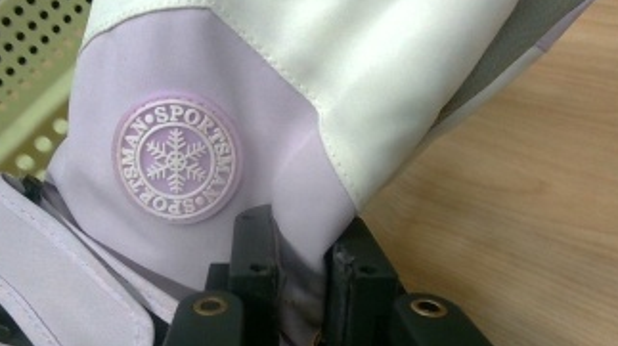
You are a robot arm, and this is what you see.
Do you think the round snowflake badge is narrow enough for the gripper fingers if they open to 4.8 cm?
yes
Tell me which way the round snowflake badge should move sideways to be centred in the frame.
right
what move in the camera's directions, left/right, up/down and forward/back, gets the glove at pixel x=259, y=100 to where the round snowflake badge at pixel x=176, y=150 is?
left 1.8 cm, down 1.0 cm and forward 0.1 cm
